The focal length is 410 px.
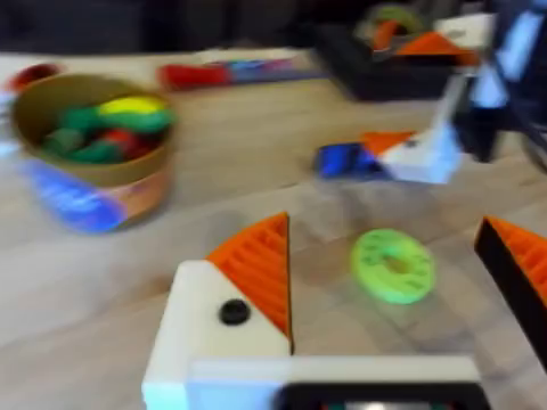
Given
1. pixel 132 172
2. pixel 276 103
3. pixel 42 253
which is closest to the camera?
pixel 132 172

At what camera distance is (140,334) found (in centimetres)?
34.9

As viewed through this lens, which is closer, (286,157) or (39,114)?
(39,114)

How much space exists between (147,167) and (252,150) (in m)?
0.209

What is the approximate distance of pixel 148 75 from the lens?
0.609 meters

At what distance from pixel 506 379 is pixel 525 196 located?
328 mm

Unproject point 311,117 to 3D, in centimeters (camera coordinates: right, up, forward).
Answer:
(5.9, 13.3, 63.3)

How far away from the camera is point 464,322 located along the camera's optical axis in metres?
0.428

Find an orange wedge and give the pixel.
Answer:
(422, 46)

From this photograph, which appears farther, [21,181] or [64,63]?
[64,63]

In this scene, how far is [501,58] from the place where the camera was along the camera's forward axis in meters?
0.310

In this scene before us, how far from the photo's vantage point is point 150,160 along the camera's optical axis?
0.352 metres

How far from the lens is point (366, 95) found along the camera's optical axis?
67.8cm

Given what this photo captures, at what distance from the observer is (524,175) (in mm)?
659

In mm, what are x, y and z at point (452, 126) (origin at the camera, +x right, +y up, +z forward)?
(159, 69, 363)

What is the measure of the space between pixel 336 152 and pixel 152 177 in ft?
0.810

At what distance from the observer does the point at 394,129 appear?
668mm

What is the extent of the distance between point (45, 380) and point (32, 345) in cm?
3.1
